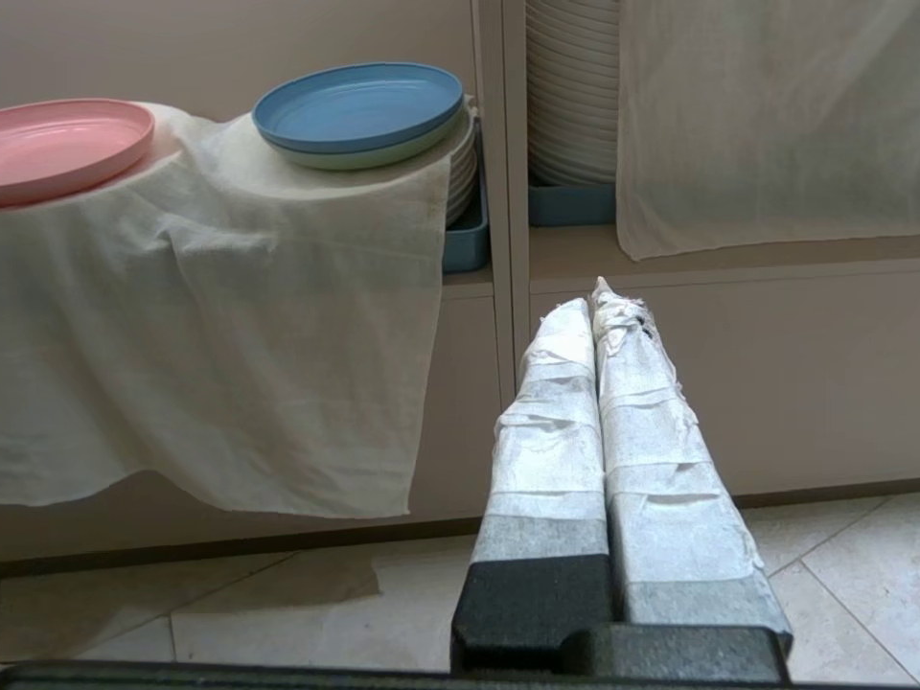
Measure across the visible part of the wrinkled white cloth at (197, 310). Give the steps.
Actual size ≈ 36.3 cm
Endpoints: (196, 497), (199, 118)
Size in pixels = √((199 - 196)² + (497 - 118)²) = 379 px
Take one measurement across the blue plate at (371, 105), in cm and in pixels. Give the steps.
Actual size ≈ 18.9 cm
Endpoints: (255, 123), (462, 92)
Size in pixels = √((462 - 255)² + (123 - 92)²) = 209 px
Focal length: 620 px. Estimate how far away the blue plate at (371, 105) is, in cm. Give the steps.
Depth = focal length · actual size / size in pixels = 620 · 18.9 / 209 = 56.1 cm
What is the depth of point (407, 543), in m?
0.790
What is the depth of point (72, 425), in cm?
52.8
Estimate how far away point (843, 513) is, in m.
0.809
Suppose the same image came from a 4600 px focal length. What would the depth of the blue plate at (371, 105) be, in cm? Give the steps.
Depth = focal length · actual size / size in pixels = 4600 · 18.9 / 209 = 416.0 cm
